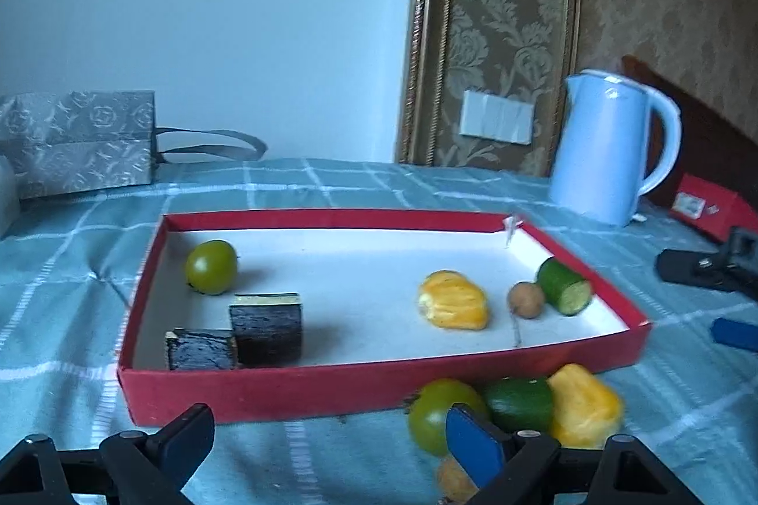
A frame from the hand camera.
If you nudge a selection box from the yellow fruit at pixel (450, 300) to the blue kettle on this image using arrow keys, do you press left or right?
right

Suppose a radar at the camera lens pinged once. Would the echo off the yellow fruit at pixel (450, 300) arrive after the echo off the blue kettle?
no

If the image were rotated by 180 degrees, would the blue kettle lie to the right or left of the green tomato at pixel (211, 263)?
left

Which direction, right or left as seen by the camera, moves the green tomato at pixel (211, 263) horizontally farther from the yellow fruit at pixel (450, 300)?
left

